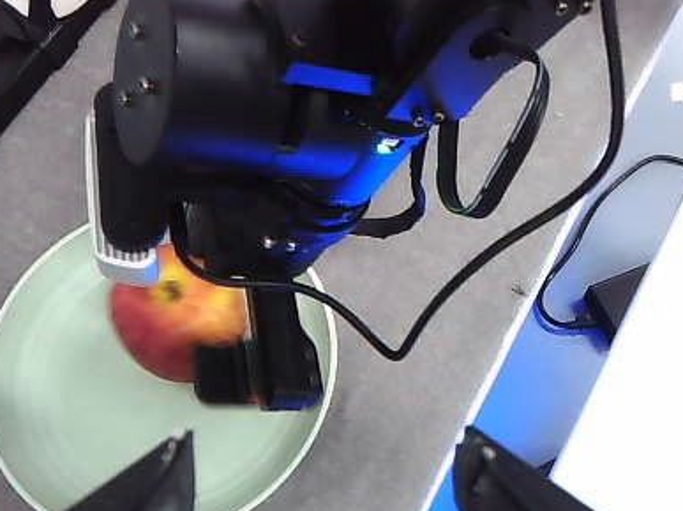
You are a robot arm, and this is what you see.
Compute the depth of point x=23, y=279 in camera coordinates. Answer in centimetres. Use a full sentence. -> From the viewpoint of this photo, point x=23, y=279 is 46.5 centimetres away.
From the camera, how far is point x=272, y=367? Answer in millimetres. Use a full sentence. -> In this image, the depth of point x=272, y=367 is roughly 338 millimetres.
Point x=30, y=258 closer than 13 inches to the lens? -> no
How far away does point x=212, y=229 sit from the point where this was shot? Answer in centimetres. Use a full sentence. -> The camera sees point x=212, y=229 at a depth of 31.4 centimetres.
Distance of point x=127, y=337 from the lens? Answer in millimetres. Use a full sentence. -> The range from the camera to point x=127, y=337 is 432 millimetres.
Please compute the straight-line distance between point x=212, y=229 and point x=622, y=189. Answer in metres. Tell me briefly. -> Straight-line distance, point x=212, y=229 to point x=622, y=189: 1.033 metres.
